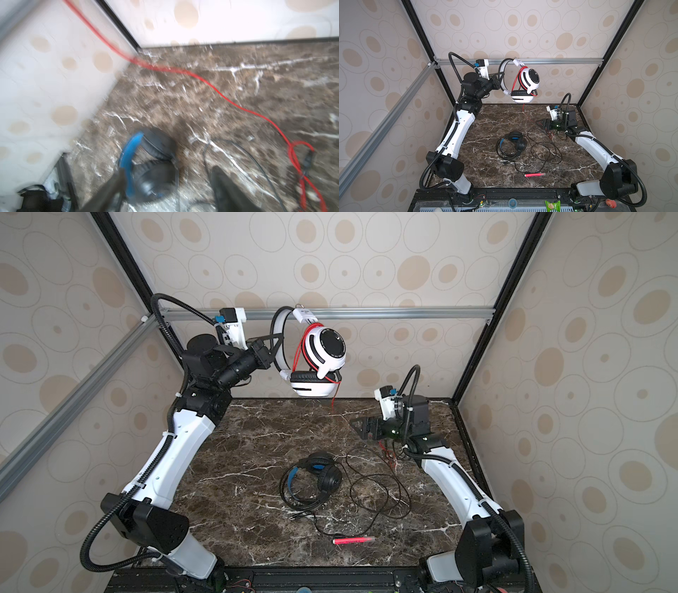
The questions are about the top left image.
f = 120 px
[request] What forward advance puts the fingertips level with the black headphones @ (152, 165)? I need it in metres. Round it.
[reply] 0.11
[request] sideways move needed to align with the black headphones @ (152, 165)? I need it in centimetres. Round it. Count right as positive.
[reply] -3
